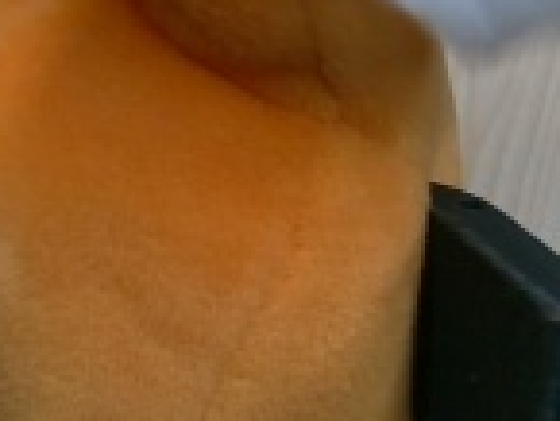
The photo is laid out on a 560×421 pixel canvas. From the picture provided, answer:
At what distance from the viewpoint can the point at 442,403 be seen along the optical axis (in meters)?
0.09

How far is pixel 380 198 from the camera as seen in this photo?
88 mm

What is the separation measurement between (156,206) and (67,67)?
1.7 centimetres

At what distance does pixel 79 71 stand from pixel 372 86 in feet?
0.10

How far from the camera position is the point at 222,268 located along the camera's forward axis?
8.1cm

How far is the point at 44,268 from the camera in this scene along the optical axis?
0.08 meters

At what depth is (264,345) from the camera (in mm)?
80

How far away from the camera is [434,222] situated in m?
0.10

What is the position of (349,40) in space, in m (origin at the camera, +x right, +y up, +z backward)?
(0.006, 0.016, -0.084)

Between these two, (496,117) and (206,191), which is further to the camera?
(496,117)

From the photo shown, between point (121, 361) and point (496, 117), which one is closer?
point (121, 361)

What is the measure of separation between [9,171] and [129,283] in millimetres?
16

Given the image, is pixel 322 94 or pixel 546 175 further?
pixel 546 175

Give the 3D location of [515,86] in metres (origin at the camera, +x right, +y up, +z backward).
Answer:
(0.071, 0.039, -0.282)

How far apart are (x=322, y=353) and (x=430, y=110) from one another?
2.9 cm

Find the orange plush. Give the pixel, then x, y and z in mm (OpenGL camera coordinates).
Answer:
[137,299], at (-14, -8, -79)

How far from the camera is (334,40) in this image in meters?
0.08

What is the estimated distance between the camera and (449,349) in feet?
0.30
